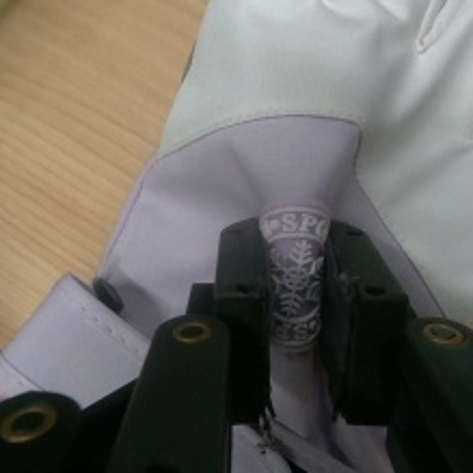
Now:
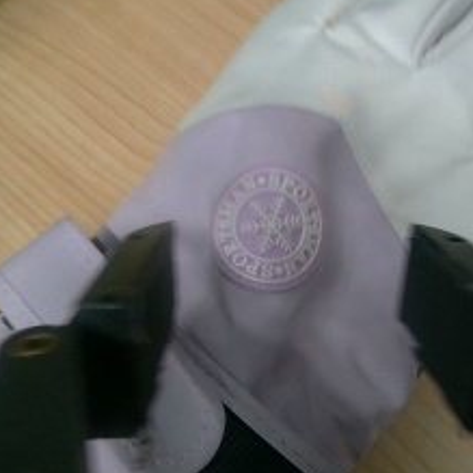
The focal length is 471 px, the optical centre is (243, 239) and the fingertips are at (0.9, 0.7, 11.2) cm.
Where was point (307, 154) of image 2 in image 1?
[325, 175]
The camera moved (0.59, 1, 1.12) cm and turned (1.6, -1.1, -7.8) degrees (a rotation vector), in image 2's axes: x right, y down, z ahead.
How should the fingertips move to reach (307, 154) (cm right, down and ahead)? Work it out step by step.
Match in image 1: (325, 175)
Lens distortion: small
Corrected for the turn = (325, 175) rotated by (-1.6, 1.1, 7.8) degrees = (341, 200)
Shift in y = 200 - 154 = 46 px
Pixels from centre = 200 - 239 = -39 px
Depth = (focal length * move down - pixels from centre * move ahead) / shift = (471 * 1 - (-39) * 1.12) / 46 = (471 - (-43.68)) / 46 = 514.68 / 46 = 11.2 cm
Right of the camera = (x - centre x) * depth / focal length = (307 - 243) * 11.2 / 471 = 1.5 cm
Down from the camera = (y - centre y) * depth / focal length = (154 - 239) * 11.2 / 471 = -2.0 cm
From the fingertips = (right, down, depth) - fingertips = (1.5, -2.0, 11.2) - (0.9, 0.7, 11.2) = (0.6, -2.7, 0.0) cm
Between the fingers? no
